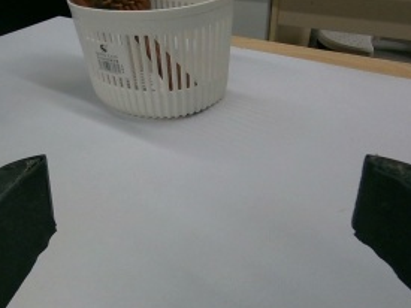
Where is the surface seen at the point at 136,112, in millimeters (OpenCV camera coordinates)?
(-65, -39, 301)

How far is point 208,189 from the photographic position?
0.770ft

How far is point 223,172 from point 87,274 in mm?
118

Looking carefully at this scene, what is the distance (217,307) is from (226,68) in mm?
220

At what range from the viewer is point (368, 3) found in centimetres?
125.7

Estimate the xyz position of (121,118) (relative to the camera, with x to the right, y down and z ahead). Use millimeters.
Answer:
(-82, -34, 310)

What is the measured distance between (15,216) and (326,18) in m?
1.508

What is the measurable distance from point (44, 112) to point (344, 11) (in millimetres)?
1322

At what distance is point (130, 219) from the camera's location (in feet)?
0.696

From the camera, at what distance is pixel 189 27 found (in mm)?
256

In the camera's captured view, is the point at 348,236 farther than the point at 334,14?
No

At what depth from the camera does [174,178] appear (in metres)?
0.243

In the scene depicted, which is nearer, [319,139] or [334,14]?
[319,139]

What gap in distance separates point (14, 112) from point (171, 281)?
0.853ft

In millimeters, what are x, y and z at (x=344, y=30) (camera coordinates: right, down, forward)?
(558, -499, 1358)

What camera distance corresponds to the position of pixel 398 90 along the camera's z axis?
344mm

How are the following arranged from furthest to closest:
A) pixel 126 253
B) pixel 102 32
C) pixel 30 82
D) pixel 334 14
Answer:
pixel 334 14, pixel 30 82, pixel 102 32, pixel 126 253

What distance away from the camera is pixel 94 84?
0.318 meters

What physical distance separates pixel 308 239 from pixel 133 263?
0.342ft

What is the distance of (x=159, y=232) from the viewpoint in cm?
20.4

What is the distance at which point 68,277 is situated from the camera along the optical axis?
0.587 feet

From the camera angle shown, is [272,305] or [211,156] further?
[211,156]

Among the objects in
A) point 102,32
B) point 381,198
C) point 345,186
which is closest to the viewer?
point 381,198
